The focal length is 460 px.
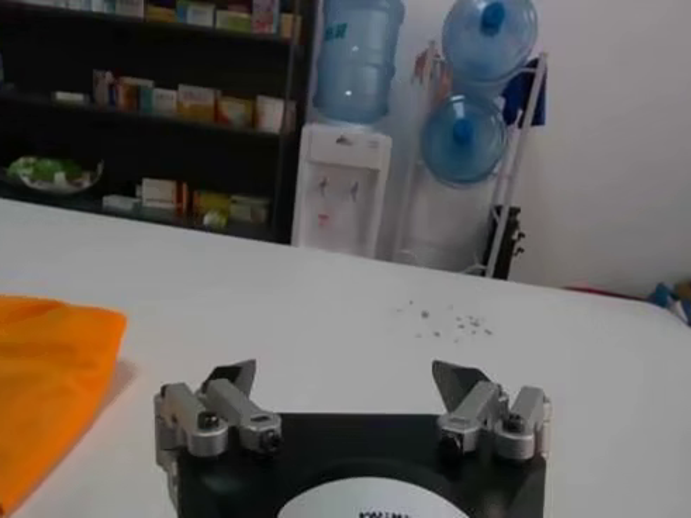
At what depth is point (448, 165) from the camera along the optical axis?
4.849ft

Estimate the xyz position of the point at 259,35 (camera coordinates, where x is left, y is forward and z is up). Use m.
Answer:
(0.295, 1.560, 0.762)

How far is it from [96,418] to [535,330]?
1.464 ft

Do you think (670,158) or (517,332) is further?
(670,158)

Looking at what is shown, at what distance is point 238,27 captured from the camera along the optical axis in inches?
63.57

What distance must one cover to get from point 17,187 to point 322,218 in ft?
4.11

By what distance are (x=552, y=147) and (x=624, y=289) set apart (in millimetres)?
704

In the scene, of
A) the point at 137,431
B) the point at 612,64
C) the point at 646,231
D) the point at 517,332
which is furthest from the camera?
the point at 646,231

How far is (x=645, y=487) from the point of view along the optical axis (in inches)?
12.78

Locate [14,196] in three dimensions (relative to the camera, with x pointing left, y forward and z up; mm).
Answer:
(1288, 1720, 244)

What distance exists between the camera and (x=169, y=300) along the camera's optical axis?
47.2 centimetres

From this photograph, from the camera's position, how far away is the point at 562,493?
1.009 feet

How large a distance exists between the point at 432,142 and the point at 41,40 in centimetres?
162.3

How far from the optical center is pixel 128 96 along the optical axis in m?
1.78

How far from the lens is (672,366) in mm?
493

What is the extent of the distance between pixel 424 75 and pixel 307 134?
1.369 ft

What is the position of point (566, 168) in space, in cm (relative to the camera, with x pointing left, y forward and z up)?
(-87.1, 186.0, 35.8)

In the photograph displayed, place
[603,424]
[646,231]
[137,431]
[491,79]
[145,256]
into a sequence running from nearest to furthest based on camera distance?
[137,431] < [603,424] < [145,256] < [491,79] < [646,231]

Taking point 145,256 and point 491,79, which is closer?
point 145,256

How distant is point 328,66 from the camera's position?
59.64 inches

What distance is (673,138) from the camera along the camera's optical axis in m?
1.80

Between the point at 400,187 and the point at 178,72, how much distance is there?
1.00 meters

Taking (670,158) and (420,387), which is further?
(670,158)
